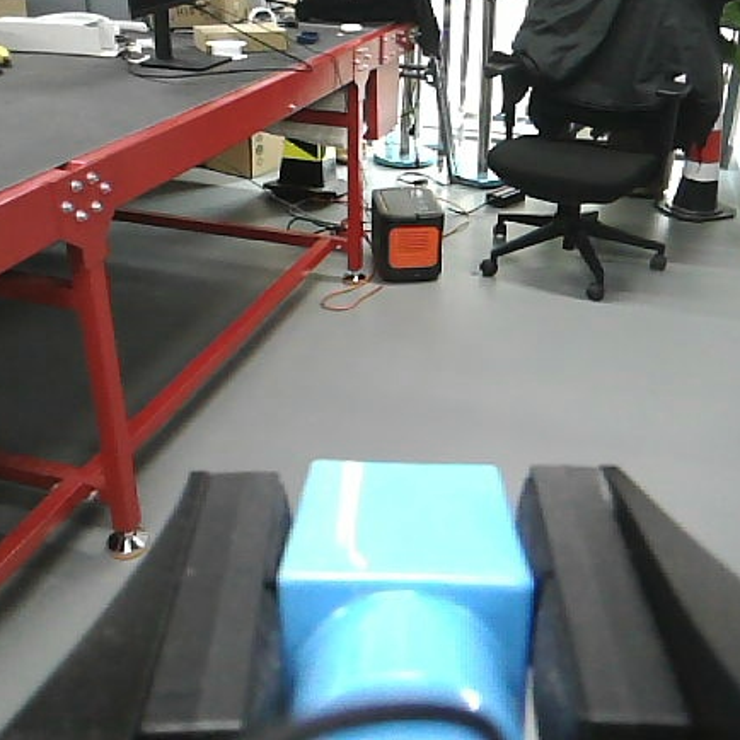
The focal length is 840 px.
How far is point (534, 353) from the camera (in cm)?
241.7
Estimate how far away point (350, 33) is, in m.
2.661
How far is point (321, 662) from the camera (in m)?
0.082
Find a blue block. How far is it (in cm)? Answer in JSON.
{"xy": [406, 582], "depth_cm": 8.6}
